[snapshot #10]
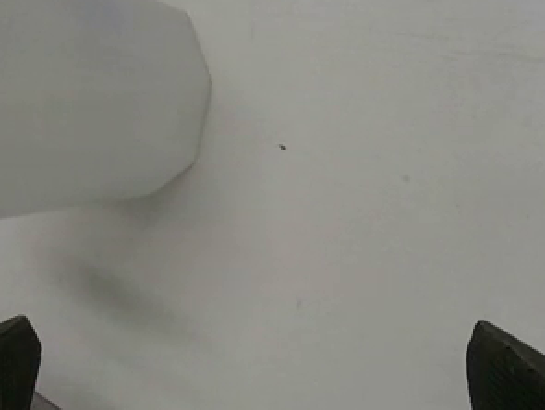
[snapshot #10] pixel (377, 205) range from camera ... 18.1 in
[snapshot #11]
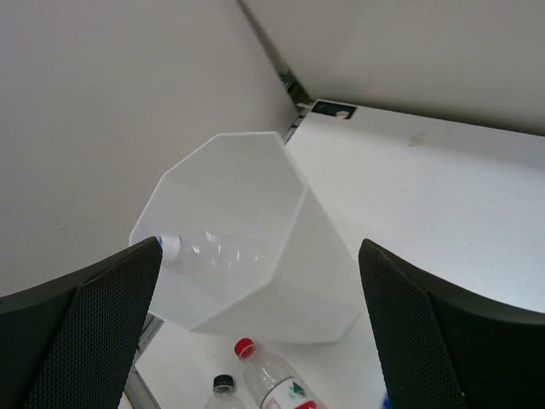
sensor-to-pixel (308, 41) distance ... 24.6 in
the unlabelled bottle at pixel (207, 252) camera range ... 17.9 in
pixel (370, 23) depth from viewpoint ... 19.7 in
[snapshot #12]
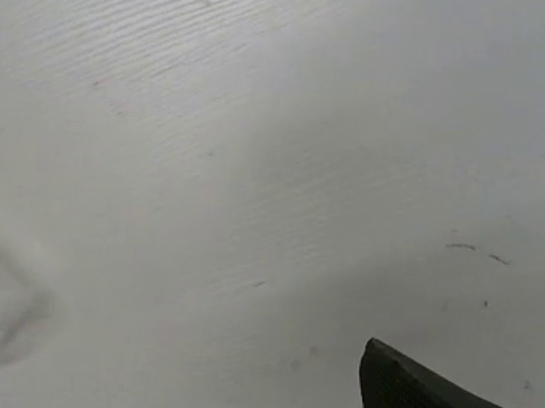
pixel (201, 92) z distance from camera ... 13.7 in
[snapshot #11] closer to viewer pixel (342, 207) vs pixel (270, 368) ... pixel (270, 368)
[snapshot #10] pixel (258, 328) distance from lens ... 21.0 in
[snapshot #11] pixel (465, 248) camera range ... 18.4 in
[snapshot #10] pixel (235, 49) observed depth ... 21.1 in
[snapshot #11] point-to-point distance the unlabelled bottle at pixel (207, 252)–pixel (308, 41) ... 17.4 in
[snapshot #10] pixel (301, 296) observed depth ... 19.8 in
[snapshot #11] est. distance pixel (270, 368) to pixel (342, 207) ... 11.5 in
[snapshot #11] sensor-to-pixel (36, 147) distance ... 19.6 in
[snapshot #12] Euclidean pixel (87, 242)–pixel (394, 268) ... 7.2 in
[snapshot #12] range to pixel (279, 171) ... 13.9 in
